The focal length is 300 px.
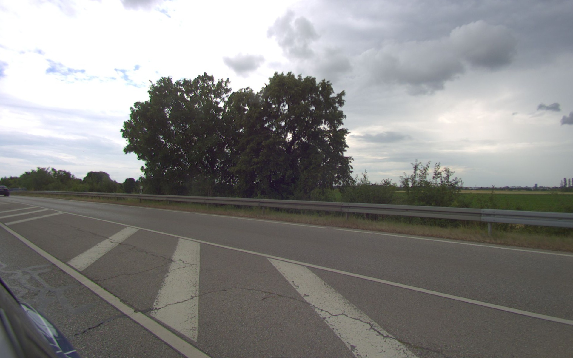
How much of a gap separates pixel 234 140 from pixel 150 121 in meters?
6.55

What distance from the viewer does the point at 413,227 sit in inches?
336

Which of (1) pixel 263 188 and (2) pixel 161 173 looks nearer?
(1) pixel 263 188

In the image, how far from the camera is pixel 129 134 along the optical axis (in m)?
21.9

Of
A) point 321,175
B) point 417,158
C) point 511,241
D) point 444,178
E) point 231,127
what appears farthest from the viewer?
point 231,127

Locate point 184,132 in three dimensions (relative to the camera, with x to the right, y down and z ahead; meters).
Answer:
(-7.35, -3.37, 22.53)

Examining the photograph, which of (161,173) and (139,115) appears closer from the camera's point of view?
(139,115)

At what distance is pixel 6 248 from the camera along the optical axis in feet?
22.3

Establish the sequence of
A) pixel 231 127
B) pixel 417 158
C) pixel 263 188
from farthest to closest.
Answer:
pixel 231 127 → pixel 263 188 → pixel 417 158

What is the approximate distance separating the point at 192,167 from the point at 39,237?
13524 millimetres

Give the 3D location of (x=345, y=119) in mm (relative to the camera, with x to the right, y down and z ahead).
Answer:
(3994, -3593, 18727)

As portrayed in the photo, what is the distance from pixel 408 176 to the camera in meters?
11.1

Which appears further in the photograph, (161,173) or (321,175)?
(161,173)

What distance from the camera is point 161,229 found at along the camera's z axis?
9.44 metres

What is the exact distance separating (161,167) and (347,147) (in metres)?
13.6

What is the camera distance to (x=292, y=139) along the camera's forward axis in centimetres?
1976

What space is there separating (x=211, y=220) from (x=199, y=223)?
62 centimetres

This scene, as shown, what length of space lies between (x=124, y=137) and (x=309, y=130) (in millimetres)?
15859

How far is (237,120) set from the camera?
2021 centimetres

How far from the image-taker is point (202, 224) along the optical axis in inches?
409

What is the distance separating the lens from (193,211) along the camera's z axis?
1516cm

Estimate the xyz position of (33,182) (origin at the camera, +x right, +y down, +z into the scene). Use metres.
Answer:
(-44.96, 0.75, 53.85)

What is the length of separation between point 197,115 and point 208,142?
2.28 metres
